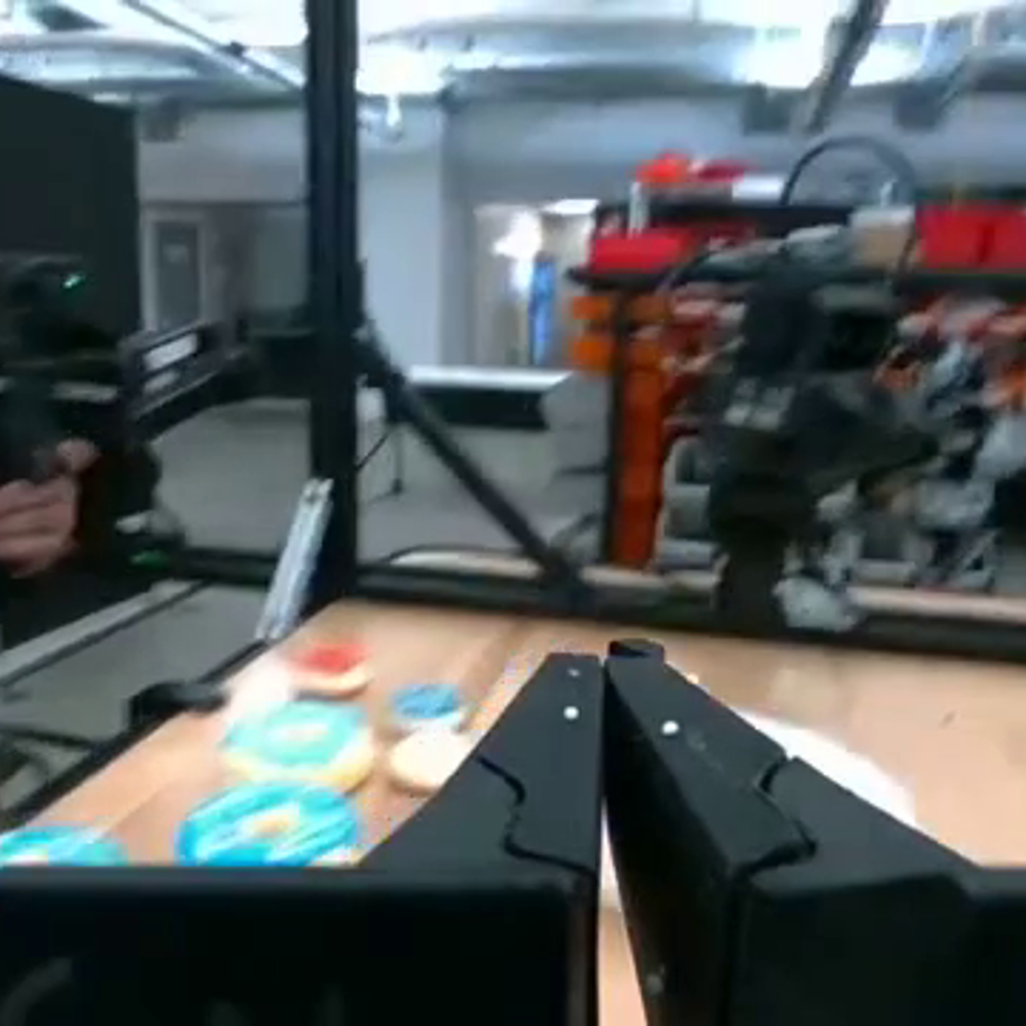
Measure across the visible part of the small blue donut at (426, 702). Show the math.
True span: about 4.7 cm
Edges: (391, 708), (465, 708)
Span in pixels = 465 - 391 = 74 px
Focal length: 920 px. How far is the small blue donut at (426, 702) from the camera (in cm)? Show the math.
Depth = focal length * true span / span in pixels = 920 * 4.7 / 74 = 58.4 cm
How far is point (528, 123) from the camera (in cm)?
449.3
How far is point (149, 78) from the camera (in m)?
4.233
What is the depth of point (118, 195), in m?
3.067
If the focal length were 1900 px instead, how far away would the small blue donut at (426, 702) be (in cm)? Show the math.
Depth = focal length * true span / span in pixels = 1900 * 4.7 / 74 = 120.7 cm
